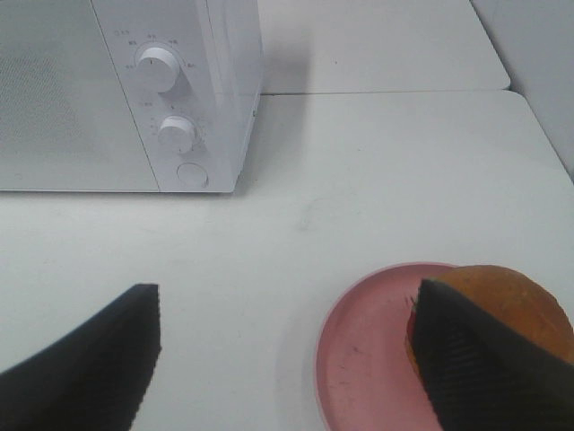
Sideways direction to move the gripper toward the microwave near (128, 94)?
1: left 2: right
1
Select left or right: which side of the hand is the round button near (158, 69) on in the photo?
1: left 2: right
1
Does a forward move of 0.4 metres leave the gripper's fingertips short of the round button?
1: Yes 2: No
2
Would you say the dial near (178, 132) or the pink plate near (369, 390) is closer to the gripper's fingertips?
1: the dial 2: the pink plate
2
